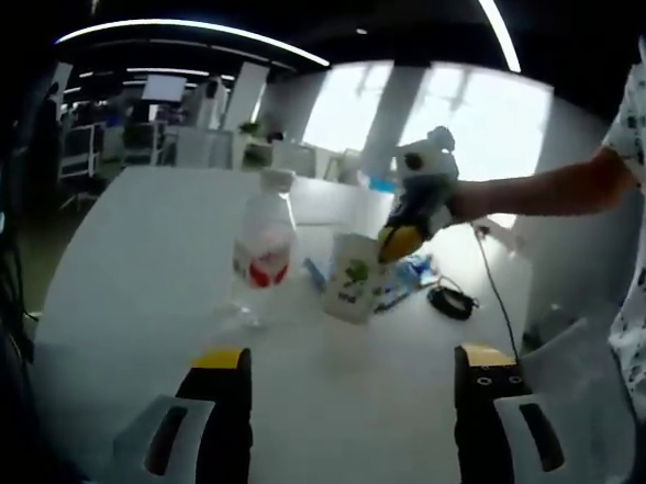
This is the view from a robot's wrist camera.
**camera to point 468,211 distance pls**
11 in

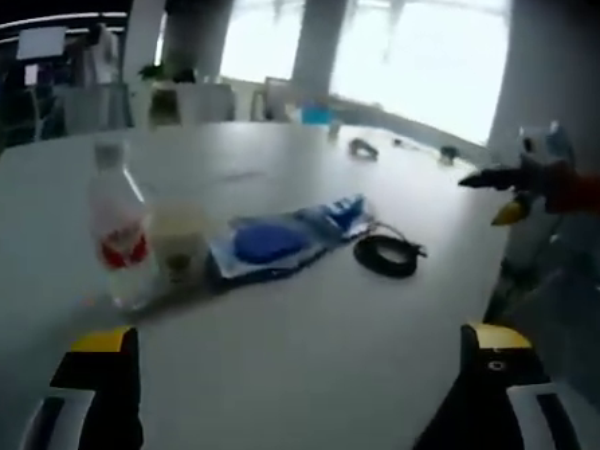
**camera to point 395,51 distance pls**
89 in

